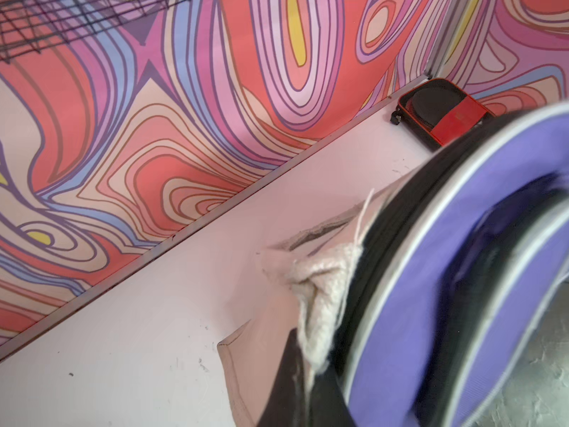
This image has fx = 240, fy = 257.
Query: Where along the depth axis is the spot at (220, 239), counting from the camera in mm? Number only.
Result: 483
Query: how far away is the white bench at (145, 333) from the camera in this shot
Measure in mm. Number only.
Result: 416
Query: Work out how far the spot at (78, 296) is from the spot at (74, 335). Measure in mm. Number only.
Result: 75
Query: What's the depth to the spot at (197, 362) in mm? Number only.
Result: 385
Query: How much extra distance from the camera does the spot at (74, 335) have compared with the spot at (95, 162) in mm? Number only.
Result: 78
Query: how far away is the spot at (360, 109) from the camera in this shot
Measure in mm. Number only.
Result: 617
